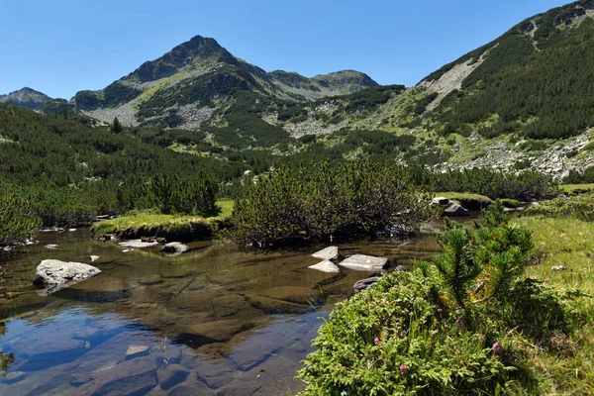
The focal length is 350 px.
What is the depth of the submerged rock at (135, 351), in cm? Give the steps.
Endpoints: (126, 350), (148, 350)
True size ≈ 37.2 cm
Size in the image = 148 - 126 = 22 px
Depth = focal length · true size / size in the image = 350 · 37.2 / 22 = 591.8 cm
